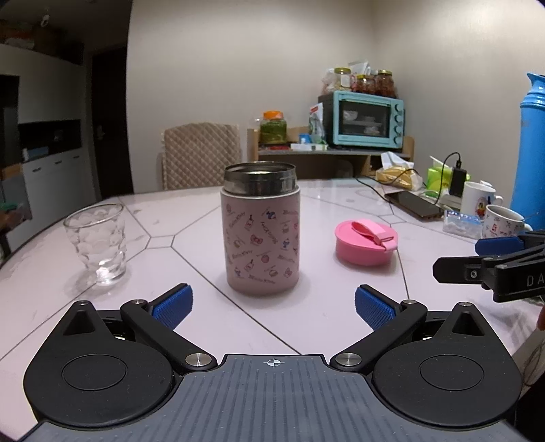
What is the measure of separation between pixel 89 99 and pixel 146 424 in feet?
11.27

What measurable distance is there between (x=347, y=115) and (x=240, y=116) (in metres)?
0.59

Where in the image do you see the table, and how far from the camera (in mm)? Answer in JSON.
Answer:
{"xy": [341, 306], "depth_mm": 244}

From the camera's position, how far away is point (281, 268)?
257 millimetres

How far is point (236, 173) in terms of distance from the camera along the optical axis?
23.1 centimetres

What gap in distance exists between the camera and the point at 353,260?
0.31m

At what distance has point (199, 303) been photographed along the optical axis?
0.819 ft

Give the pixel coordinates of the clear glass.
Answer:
(97, 243)

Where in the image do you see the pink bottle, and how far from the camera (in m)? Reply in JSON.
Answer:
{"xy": [261, 231], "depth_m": 0.237}

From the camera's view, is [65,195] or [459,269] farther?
[65,195]

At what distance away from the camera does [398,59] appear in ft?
3.71

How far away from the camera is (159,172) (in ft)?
4.53

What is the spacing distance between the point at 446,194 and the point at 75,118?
3.25m

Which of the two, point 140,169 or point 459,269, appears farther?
point 140,169

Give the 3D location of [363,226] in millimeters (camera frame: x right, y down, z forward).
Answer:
(119, 3, 324)

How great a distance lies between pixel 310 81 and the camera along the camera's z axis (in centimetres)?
133.4

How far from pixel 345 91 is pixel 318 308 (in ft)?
3.91

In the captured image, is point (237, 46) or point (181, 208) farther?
point (237, 46)

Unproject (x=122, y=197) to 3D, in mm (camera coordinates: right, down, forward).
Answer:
(-432, -78, 638)

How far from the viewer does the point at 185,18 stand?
106.1cm
